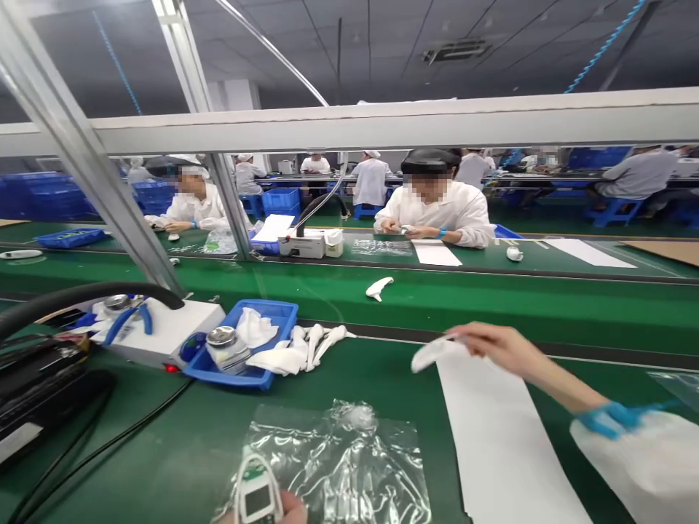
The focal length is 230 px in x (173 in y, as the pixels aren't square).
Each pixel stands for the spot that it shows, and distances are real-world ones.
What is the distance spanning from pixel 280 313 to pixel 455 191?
893 millimetres

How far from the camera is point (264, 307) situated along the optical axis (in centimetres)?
50.5

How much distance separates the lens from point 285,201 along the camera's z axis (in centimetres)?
325.9

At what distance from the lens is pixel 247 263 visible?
2.712 feet

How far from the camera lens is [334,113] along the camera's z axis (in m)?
0.264

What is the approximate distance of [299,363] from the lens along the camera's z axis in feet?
1.251

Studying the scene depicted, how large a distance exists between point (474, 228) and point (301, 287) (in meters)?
0.751

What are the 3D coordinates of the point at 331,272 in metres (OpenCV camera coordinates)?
(-0.078, 0.058, 0.914)

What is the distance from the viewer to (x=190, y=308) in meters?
0.402

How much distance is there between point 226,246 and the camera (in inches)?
35.19

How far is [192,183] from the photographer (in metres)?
1.102

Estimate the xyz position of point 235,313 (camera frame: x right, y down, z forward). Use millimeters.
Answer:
(-253, 150, 477)

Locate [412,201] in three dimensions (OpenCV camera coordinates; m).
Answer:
(0.274, -0.362, 1.050)

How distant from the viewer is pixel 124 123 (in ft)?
0.893

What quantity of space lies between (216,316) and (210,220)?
0.854 m
